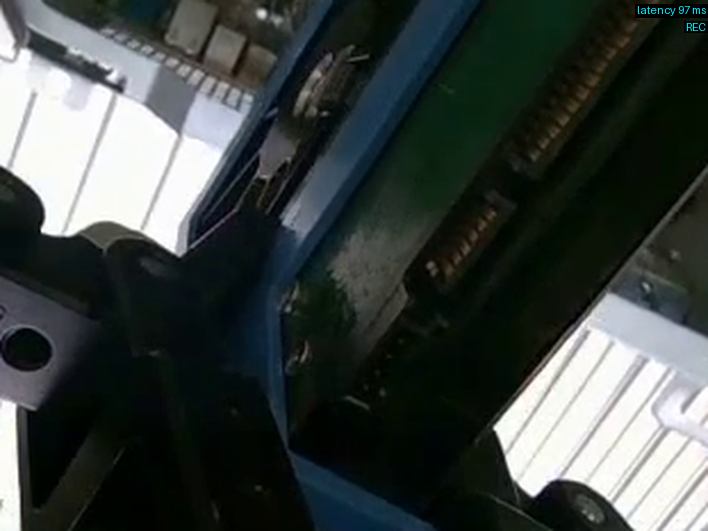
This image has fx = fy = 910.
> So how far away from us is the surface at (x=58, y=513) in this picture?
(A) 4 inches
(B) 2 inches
A
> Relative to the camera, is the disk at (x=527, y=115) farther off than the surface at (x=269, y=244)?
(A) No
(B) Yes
A
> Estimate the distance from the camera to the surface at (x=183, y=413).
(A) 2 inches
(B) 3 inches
B
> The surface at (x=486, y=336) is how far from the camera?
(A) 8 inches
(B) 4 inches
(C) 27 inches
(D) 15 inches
B
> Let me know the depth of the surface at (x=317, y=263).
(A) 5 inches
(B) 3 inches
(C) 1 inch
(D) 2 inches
A
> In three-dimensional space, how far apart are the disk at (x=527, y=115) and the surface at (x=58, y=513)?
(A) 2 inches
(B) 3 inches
B
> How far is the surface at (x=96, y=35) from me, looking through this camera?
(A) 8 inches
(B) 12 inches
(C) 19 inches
B
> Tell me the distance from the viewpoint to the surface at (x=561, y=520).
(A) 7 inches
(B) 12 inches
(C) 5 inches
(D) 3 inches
C
